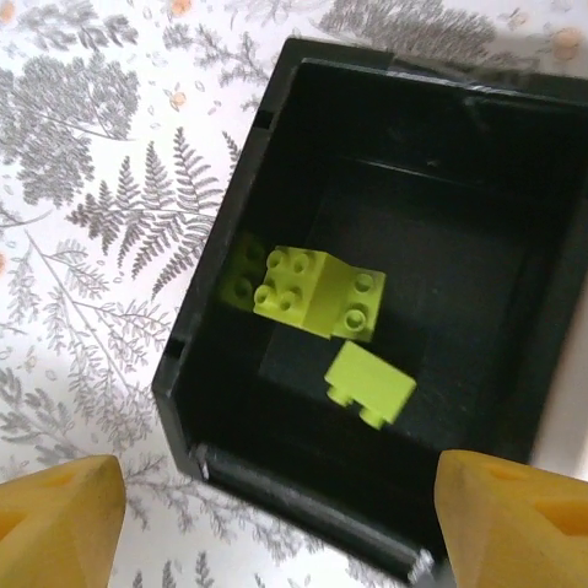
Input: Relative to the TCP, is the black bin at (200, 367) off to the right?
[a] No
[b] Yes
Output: a
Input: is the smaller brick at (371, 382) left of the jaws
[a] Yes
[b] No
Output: b
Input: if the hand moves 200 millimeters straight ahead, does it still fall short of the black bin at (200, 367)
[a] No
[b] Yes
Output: a
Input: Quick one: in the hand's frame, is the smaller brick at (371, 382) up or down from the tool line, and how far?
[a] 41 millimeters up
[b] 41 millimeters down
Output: b
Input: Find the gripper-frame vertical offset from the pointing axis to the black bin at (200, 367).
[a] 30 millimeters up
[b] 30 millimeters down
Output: b
